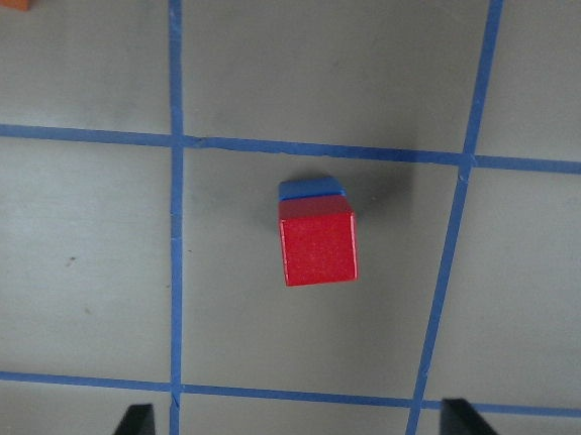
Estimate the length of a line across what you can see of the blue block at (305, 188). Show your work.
True size: about 4.8 cm
Endpoints: (279, 190), (342, 186)
Size in pixels = sqrt((342 - 279)^2 + (190 - 186)^2) = 63 px
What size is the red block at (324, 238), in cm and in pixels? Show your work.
True size: about 4.8 cm
Endpoints: (280, 243), (355, 236)
Size in pixels = sqrt((355 - 280)^2 + (243 - 236)^2) = 75 px
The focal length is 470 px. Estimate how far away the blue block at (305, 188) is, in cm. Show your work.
Depth = focal length * true size / size in pixels = 470 * 4.8 / 63 = 35.8 cm
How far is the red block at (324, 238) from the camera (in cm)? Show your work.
Depth = focal length * true size / size in pixels = 470 * 4.8 / 75 = 30.1 cm
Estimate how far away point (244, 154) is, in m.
0.386
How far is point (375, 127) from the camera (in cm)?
37.7
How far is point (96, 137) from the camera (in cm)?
38.5
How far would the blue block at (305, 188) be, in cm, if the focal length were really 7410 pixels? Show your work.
Depth = focal length * true size / size in pixels = 7410 * 4.8 / 63 = 564.6 cm
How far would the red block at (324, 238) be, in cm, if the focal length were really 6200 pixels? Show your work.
Depth = focal length * true size / size in pixels = 6200 * 4.8 / 75 = 396.8 cm
